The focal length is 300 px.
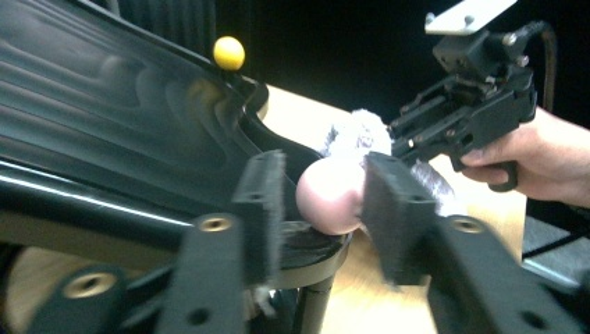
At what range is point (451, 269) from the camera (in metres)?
0.060

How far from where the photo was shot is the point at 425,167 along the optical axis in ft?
0.818

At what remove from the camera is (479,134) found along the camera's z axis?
0.208 metres

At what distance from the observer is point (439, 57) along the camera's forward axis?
23.4cm

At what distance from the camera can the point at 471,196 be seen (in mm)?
372

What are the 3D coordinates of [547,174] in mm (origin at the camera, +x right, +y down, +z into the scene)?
(200, 6, 237)

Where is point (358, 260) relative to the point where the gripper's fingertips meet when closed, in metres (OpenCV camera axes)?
(0.045, 0.074, 0.150)

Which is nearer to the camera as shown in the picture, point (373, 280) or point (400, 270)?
point (400, 270)

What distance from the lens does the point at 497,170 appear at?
25.1 cm

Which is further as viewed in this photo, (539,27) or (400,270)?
(539,27)

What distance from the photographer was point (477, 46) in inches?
7.73

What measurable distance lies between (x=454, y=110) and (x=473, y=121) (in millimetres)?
39

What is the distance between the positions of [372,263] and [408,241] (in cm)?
20.2

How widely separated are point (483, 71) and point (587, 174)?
122mm

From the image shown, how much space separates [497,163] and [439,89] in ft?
0.258

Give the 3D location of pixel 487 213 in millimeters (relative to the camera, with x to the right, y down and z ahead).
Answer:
(222, 53, 347)

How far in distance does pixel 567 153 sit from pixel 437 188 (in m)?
0.092

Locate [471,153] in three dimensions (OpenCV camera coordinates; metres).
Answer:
(0.130, -0.010, 0.223)

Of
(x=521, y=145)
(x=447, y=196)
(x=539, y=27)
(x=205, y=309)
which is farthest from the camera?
(x=447, y=196)

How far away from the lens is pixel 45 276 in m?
0.216

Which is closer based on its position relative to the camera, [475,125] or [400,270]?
[400,270]

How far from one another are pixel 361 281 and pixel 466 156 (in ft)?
0.417

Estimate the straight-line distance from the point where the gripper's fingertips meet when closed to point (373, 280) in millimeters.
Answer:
168

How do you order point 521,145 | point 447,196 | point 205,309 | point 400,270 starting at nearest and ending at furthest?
1. point 205,309
2. point 400,270
3. point 521,145
4. point 447,196

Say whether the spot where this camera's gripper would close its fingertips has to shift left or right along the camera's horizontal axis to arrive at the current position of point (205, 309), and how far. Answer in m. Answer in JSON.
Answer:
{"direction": "left", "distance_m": 0.025}

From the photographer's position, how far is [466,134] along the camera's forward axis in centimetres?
20.6

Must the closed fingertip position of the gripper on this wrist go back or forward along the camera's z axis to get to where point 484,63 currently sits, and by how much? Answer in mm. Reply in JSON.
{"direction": "forward", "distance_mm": 88}
